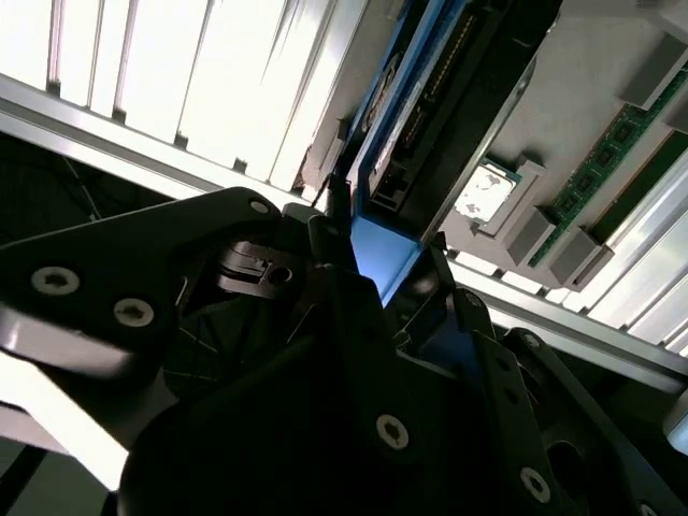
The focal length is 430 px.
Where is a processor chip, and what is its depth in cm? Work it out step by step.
Pixel: (488, 188)
Edge pixels: (469, 216), (500, 170)
Span in the image = √((500 − 469)² + (216 − 170)²) = 55 px
Real span ≈ 3.3 cm
Depth = focal length × real span / span in the image = 430 × 3.3 / 55 = 25.8 cm
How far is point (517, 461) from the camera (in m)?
0.069
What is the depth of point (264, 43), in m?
0.237
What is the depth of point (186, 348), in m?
1.423
